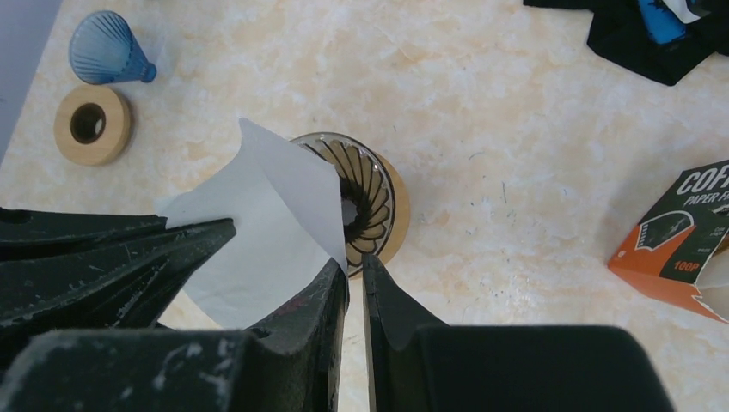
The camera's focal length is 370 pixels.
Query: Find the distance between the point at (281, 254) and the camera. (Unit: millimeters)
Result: 183 millimeters.
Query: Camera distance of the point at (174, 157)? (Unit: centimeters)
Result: 52.6 centimeters.
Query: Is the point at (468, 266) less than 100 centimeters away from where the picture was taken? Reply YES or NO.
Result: YES.
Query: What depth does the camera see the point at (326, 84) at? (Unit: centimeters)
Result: 48.8 centimeters.
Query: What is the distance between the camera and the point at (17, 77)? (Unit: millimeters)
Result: 598 millimeters.
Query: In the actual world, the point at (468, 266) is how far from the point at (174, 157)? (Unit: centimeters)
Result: 42.7 centimeters.
